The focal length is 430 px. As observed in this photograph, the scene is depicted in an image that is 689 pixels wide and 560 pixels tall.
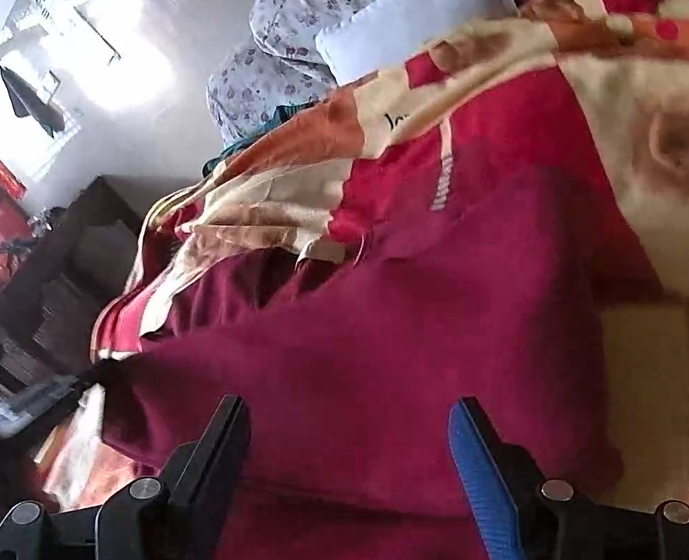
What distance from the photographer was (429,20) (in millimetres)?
637

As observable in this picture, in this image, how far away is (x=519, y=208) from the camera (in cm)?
18.6

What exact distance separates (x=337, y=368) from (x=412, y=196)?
0.193 metres

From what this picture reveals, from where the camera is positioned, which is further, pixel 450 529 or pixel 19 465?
pixel 19 465

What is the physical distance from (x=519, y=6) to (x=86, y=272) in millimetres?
2474

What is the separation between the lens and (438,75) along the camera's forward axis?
1.426ft

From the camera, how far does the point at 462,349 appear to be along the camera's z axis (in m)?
0.174

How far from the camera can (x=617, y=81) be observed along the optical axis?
0.917ft

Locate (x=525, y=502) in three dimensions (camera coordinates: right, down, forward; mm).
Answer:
(35, 43, 70)

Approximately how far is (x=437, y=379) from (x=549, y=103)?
26.1 centimetres

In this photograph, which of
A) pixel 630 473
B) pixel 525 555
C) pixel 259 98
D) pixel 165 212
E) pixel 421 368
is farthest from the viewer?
pixel 259 98

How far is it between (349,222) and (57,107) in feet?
6.022

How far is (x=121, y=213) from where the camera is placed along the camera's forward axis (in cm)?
181.6

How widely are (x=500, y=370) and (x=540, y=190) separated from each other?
0.294 feet

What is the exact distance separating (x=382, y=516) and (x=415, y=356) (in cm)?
7.8

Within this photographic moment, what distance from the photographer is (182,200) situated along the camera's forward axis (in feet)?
2.263

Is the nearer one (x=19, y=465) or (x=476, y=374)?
(x=476, y=374)

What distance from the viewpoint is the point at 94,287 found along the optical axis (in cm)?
231.0

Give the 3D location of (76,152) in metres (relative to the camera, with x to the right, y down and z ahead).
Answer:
(-1.241, -0.598, 1.661)

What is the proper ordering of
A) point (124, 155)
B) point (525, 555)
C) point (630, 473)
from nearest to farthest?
point (525, 555) < point (630, 473) < point (124, 155)

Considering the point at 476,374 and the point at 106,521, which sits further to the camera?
the point at 476,374

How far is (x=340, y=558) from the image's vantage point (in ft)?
0.575

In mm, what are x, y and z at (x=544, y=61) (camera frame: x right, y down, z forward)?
(189, -208, 339)
